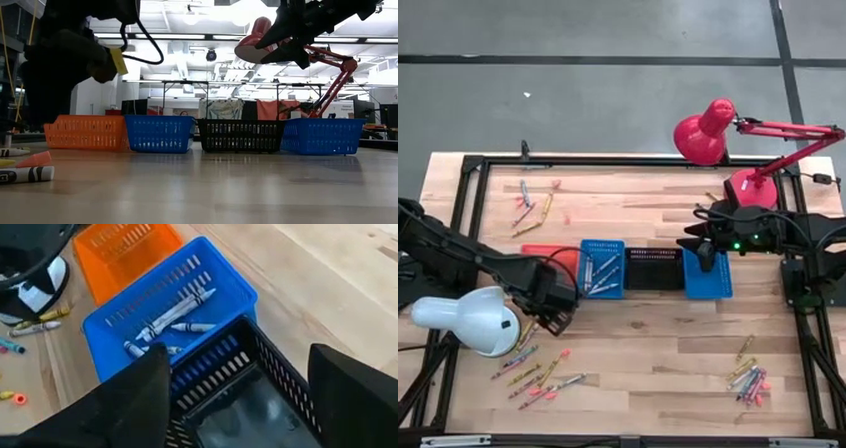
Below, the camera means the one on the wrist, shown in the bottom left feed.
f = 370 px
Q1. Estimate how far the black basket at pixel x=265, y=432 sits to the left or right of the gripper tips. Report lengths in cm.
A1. 3.4 cm right

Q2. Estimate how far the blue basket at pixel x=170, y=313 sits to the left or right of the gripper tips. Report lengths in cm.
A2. 5.5 cm left

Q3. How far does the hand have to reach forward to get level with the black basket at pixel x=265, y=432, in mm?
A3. 140 mm

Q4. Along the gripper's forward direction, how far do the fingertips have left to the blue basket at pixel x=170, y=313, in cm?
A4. 27.0 cm

